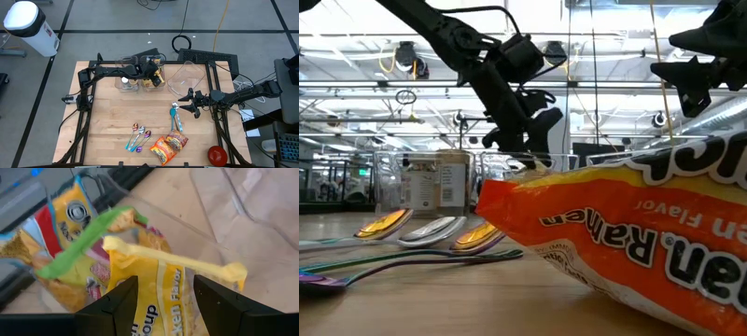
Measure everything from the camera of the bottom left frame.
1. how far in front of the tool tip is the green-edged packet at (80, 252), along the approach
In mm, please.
19 millimetres
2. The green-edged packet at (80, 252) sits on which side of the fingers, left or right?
Left
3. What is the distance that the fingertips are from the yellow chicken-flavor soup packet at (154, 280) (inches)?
0.3 inches
